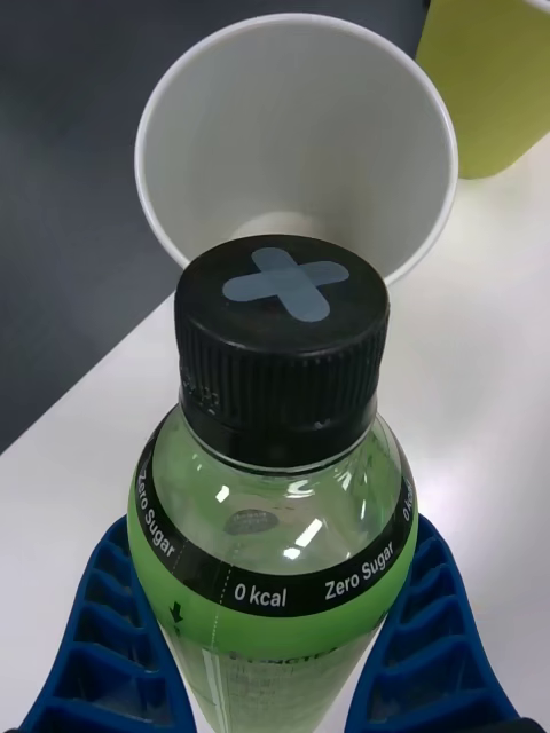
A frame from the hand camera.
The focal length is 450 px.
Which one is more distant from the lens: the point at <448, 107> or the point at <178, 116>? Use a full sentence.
Of the point at <448, 107> and the point at <178, 116>, the one with the larger depth is the point at <448, 107>.
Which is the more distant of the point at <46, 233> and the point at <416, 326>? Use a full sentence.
Of the point at <46, 233> and the point at <416, 326>, the one sitting further away is the point at <46, 233>.
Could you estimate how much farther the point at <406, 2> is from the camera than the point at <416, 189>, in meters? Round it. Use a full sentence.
The depth gap between the point at <416, 189> and the farther point at <406, 2> is 0.59 m.
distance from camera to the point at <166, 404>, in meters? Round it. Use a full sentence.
The picture puts the point at <166, 404> at a depth of 0.49 m.
